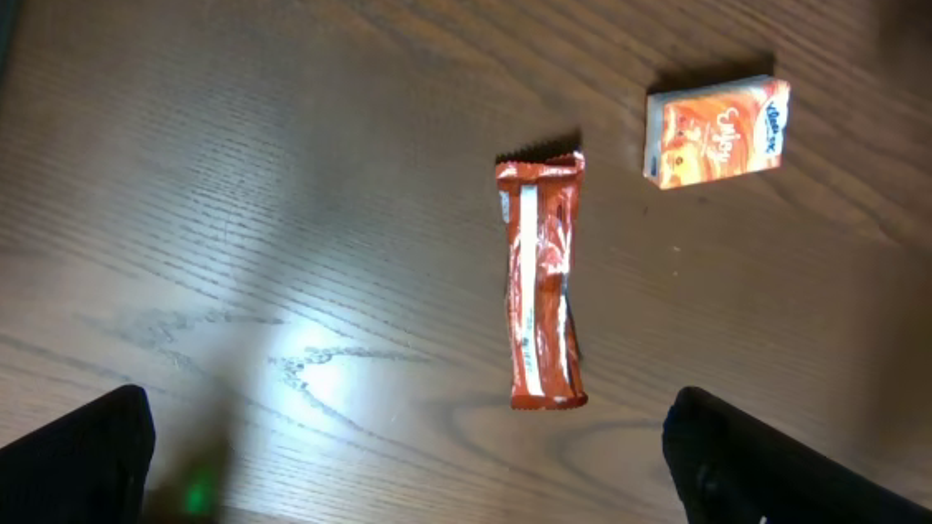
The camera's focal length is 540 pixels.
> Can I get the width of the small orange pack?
I'd estimate 5.4 cm.
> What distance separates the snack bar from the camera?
About 33.8 cm from the camera.
